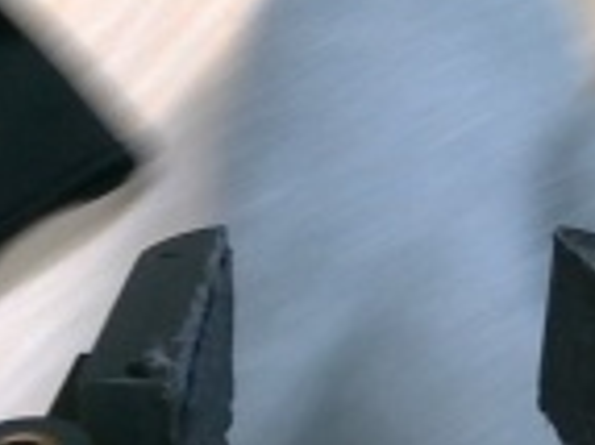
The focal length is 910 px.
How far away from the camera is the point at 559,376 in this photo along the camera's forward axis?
4.15 inches

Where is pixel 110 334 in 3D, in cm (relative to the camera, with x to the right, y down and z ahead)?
(-1.7, 1.0, 8.1)

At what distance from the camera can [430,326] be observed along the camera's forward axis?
17.9cm

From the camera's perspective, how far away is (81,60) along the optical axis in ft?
0.872

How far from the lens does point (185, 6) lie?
28.4 cm

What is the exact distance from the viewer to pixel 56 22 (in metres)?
0.273

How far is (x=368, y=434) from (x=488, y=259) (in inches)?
1.79

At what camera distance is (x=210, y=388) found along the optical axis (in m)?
0.087

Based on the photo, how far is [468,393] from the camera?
0.171 m

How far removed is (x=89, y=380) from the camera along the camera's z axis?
0.239 feet

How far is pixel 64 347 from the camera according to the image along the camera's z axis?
213 mm

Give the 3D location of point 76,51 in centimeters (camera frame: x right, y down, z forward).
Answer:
(-6.5, -5.0, 26.8)

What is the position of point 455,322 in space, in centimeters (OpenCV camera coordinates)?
(3.2, 2.0, 17.9)

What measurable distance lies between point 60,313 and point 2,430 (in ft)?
0.494
